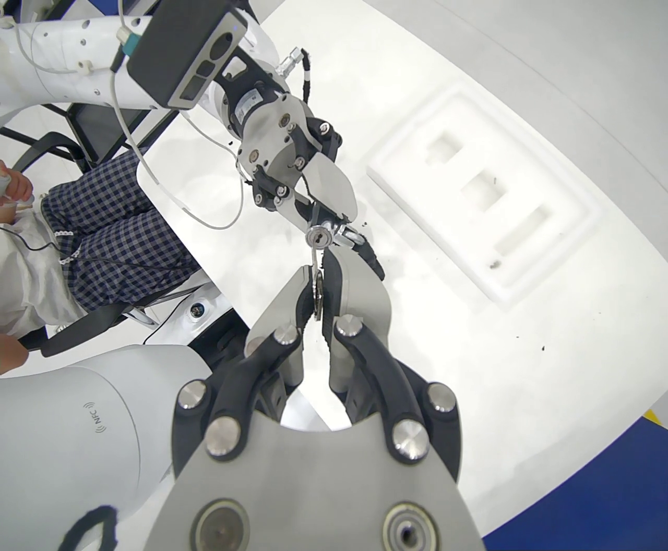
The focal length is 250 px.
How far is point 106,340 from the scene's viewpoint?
121.1 cm

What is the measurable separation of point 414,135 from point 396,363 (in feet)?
1.372

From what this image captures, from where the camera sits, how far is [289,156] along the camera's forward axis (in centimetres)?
20.7

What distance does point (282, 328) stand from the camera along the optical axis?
86 mm

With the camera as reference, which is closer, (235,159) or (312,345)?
(312,345)

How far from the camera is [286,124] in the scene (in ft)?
0.654

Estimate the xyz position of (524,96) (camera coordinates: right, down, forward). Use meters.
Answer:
(0.822, -0.689, 0.942)

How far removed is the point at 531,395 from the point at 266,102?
1.782 ft

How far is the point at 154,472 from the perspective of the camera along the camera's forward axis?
0.998 feet

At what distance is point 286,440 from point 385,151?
1.388ft

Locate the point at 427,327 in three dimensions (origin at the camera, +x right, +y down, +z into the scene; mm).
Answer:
(170, 107, 412)

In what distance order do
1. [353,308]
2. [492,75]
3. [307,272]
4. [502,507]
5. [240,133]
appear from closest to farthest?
1. [353,308]
2. [307,272]
3. [240,133]
4. [502,507]
5. [492,75]

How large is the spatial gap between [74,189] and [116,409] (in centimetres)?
61.4

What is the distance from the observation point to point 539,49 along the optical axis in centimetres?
93.3

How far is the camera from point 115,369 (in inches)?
12.92

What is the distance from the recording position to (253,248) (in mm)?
482

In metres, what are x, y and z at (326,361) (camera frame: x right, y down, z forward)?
(0.001, 0.175, 0.444)

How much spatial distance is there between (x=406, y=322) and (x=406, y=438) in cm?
38.7

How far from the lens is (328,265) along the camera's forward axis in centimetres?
11.6

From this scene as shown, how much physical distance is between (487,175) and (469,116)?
0.100m

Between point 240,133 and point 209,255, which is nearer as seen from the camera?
point 240,133

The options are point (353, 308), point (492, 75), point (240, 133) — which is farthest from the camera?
point (492, 75)

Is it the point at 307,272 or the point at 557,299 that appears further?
the point at 557,299
